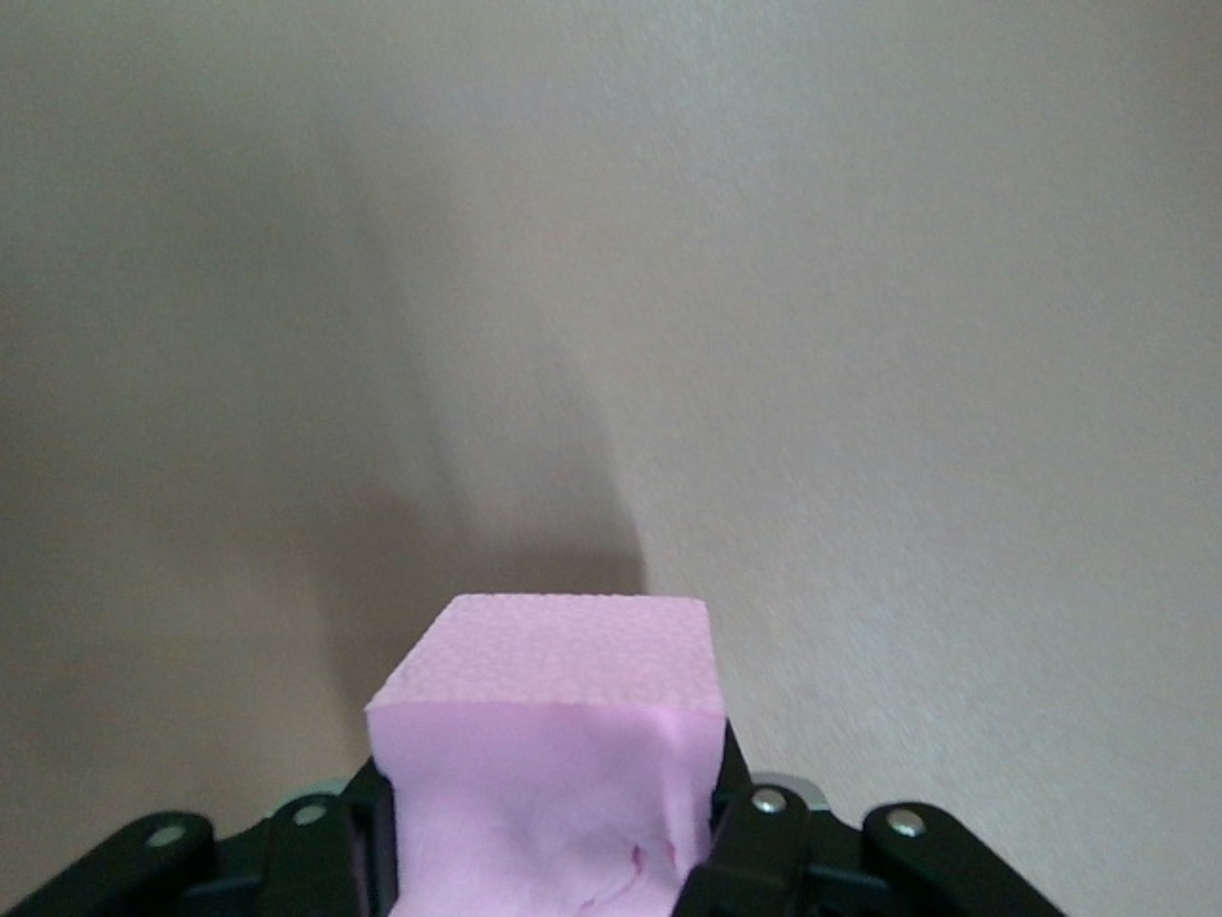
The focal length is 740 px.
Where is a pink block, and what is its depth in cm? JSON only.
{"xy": [548, 726], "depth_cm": 11.2}
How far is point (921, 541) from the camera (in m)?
0.208
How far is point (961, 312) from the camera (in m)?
0.209
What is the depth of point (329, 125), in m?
0.207
